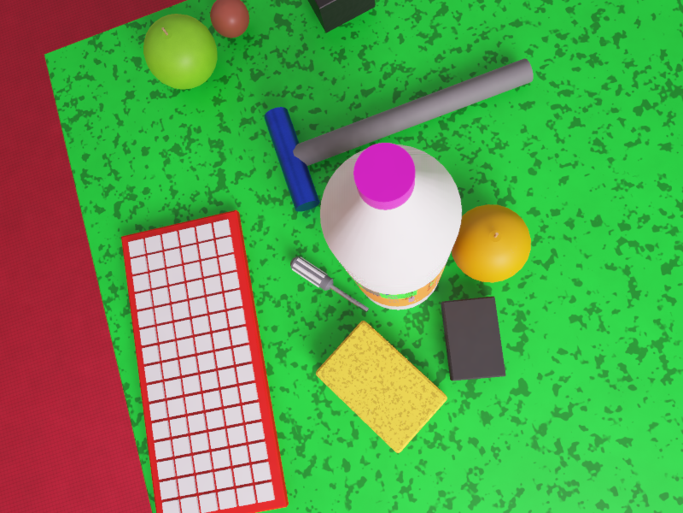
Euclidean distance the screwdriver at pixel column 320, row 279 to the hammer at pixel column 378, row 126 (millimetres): 168
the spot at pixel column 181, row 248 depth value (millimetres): 594
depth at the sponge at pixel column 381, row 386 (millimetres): 528
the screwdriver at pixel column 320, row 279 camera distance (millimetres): 569
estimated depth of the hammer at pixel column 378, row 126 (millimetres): 579
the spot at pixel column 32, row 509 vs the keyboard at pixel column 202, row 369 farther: spot at pixel column 32, row 509
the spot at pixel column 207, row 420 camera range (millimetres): 557
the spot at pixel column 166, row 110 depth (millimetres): 638
